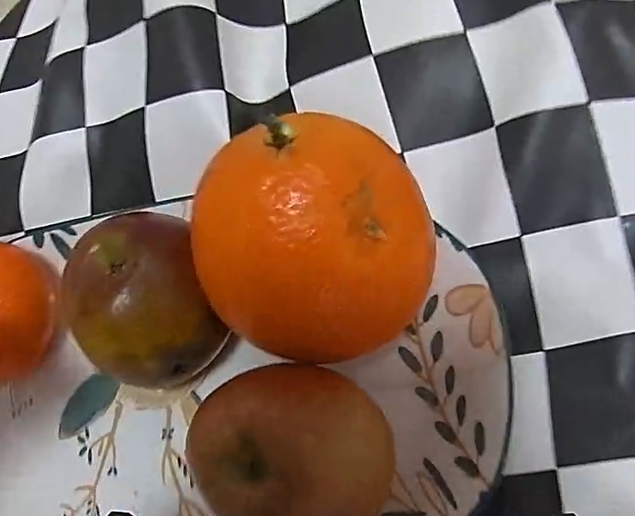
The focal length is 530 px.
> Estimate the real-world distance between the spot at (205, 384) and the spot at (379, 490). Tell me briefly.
Roughly 3.5 inches.
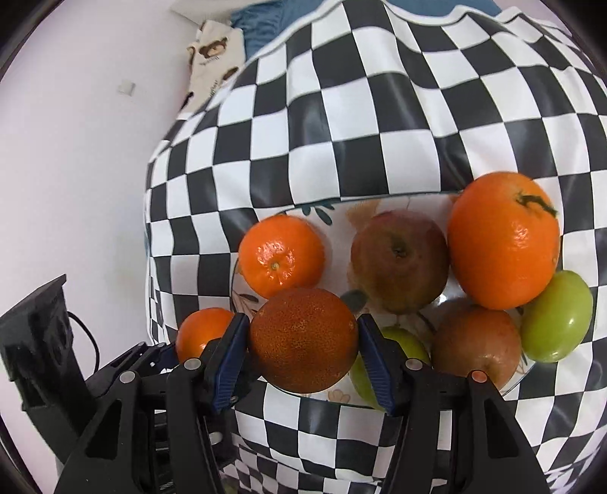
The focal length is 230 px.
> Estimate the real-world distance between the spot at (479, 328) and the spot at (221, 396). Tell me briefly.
Roughly 5.0 inches.
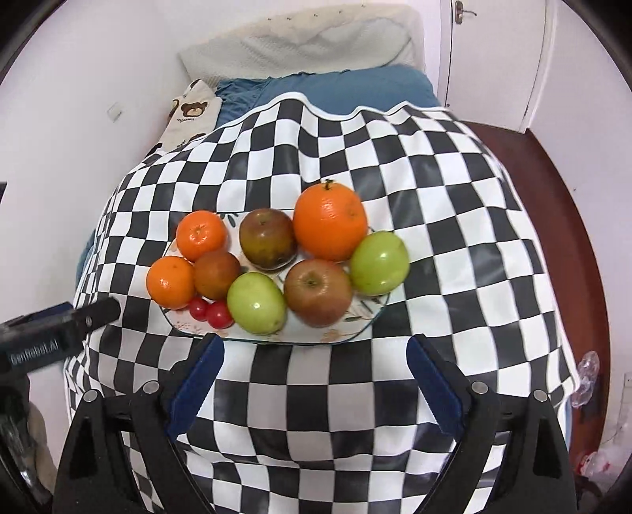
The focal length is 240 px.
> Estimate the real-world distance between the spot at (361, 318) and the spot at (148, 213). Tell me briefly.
Roughly 12.6 inches.
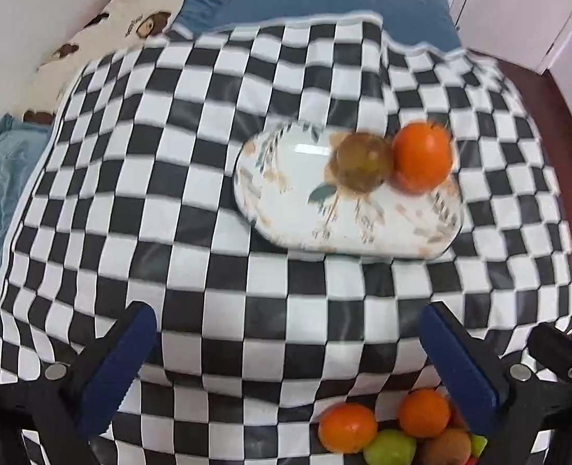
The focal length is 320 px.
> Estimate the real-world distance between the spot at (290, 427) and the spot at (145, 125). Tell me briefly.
Roughly 14.4 inches.
